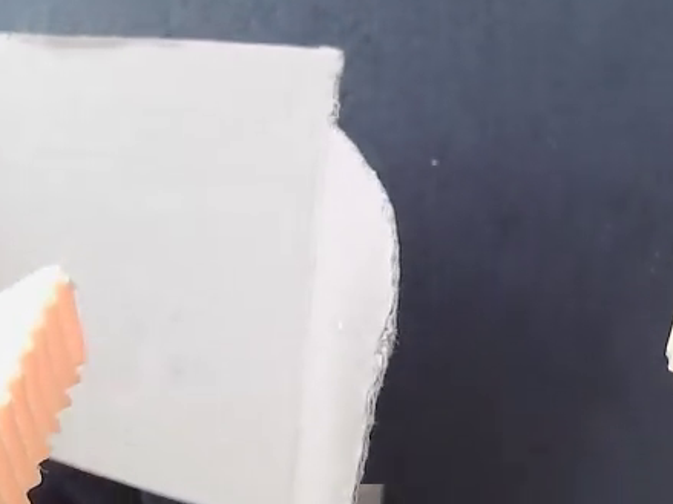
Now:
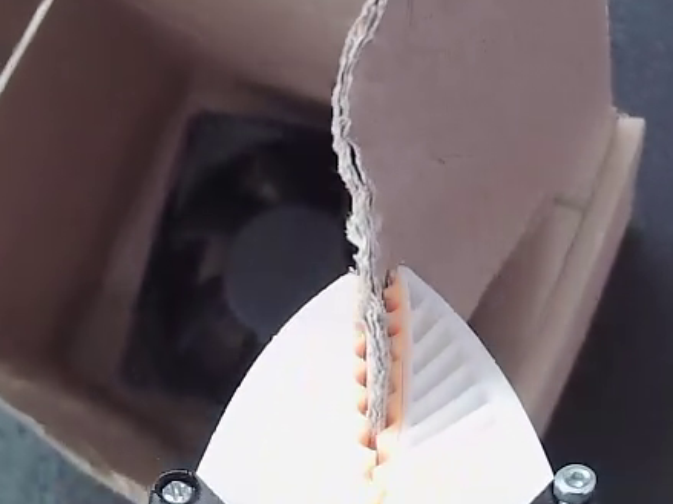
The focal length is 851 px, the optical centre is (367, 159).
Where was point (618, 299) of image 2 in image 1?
out of view
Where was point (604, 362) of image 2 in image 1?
out of view
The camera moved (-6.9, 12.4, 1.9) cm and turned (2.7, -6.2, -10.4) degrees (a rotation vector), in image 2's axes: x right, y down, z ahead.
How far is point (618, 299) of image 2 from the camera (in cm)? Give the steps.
Same point in image 1: out of view, so can't triangulate
Estimated depth: about 25.2 cm
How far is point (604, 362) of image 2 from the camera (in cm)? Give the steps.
Same point in image 1: out of view, so can't triangulate
Estimated depth: about 24.6 cm
